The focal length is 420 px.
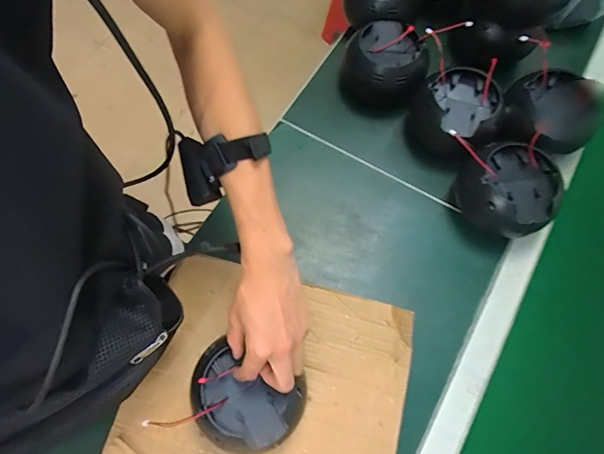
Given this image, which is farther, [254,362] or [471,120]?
[471,120]

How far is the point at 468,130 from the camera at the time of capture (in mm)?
610

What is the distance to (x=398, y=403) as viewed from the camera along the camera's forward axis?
52.7 centimetres

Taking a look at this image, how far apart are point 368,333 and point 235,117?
33.5 cm

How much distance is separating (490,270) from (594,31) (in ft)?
1.532

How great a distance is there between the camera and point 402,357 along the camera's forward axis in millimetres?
547

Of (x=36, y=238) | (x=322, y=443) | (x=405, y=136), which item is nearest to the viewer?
(x=36, y=238)

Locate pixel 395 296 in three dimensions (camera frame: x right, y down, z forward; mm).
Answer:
(131, 97, 603)

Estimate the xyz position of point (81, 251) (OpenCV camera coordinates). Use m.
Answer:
(-0.170, 0.018, 0.316)

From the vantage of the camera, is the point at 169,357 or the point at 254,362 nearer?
the point at 254,362

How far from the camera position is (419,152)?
0.678 metres

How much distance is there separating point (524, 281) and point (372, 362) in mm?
259

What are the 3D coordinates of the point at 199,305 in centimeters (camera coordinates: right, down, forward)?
(-14.2, 10.7, 57.6)

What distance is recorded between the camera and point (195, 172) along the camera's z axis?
0.433 metres

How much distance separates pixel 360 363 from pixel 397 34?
0.499 m

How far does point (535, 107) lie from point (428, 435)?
0.484 metres

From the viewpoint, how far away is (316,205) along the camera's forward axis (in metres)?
0.650

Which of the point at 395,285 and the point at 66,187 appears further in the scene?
the point at 395,285

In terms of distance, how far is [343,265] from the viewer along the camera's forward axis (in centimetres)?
61.6

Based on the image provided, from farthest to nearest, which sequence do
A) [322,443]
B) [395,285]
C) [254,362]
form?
[395,285] → [322,443] → [254,362]

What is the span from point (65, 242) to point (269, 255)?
0.177 m

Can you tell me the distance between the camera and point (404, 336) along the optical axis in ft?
1.820

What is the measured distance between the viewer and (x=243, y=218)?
402 mm
